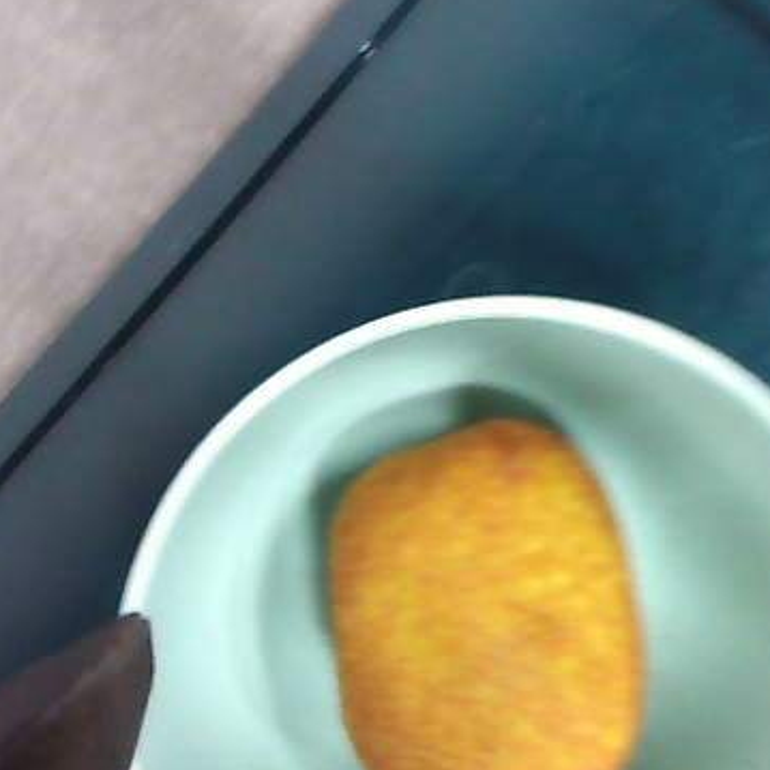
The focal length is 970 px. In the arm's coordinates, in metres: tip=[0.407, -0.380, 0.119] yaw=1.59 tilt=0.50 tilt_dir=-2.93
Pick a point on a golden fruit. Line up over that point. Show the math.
Golden fruit: pixel (485, 625)
Where the gripper would land: (506, 609)
Offset right in the picture ≈ -0.004 m
Offset up in the picture ≈ -0.003 m
Picture right, in the arm's axes = (cos(yaw), sin(yaw)) = (cos(1.59), sin(1.59)) = (-0.019, 1.000)
Picture up, in the arm's axes = (-sin(yaw), cos(yaw)) = (-1.000, -0.019)
Move = offset right × picture right + offset up × picture up = -0.004 × (-0.019, 1.000) + (-0.003) × (-1.000, -0.019) = (0.003, -0.004) m
New position = tip + move = (0.407, -0.380) + (0.003, -0.004) = (0.410, -0.384) m
Distance to move = √(0.003² + (-0.004)²) = 0.005 m
Lined up already (within 0.02 m)? 0.005 < 0.02, so yes
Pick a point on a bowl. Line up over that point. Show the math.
Bowl: pixel (738, 528)
Where the gripper would land: (506, 609)
Offset right in the picture ≈ 0.039 m
Offset up in the picture ≈ 0.013 m
Picture right, in the arm's axes = (cos(yaw), sin(yaw)) = (cos(1.59), sin(1.59)) = (-0.019, 1.000)
Picture up, in the arm's axes = (-sin(yaw), cos(yaw)) = (-1.000, -0.019)
Move = offset right × picture right + offset up × picture up = 0.039 × (-0.019, 1.000) + 0.013 × (-1.000, -0.019) = (-0.014, 0.039) m
New position = tip + move = (0.407, -0.380) + (-0.014, 0.039) = (0.393, -0.341) m
Distance to move = √((-0.014)² + 0.039²) = 0.041 m
Lined up already (within 0.02 m)? 0.041 ≥ 0.02, so no
